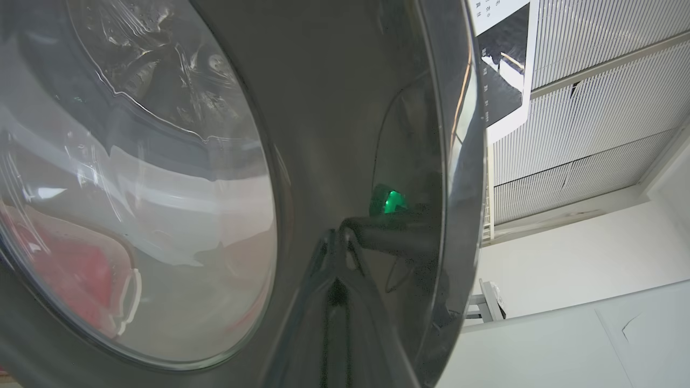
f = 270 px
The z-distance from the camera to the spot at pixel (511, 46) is 28.5 centimetres.
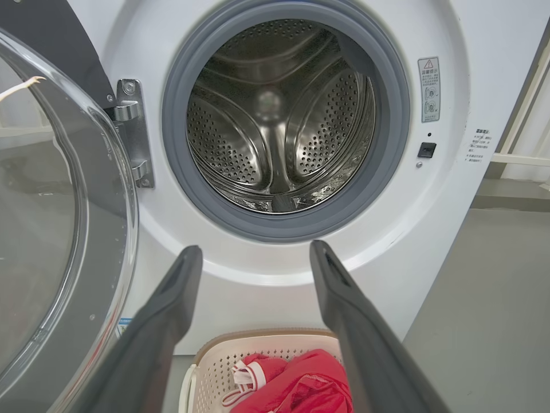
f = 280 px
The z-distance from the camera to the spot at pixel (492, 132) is 35.6 centimetres.
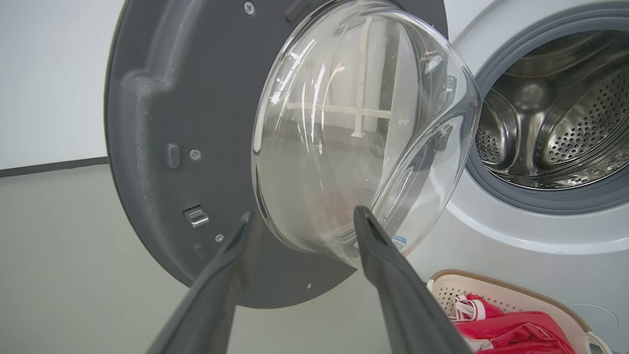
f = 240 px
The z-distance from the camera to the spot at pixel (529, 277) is 44.7 centimetres.
